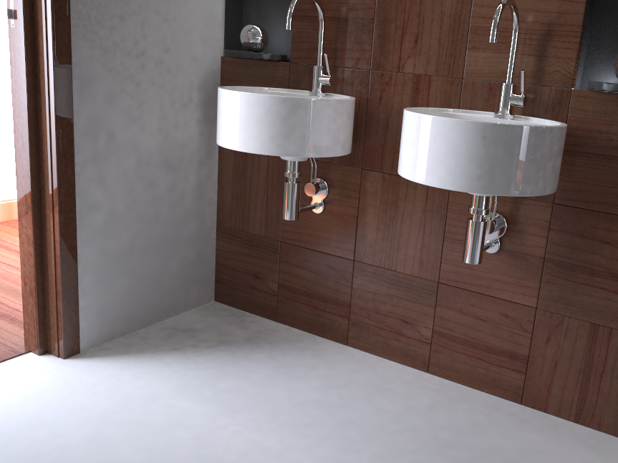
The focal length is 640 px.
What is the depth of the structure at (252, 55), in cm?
223.3
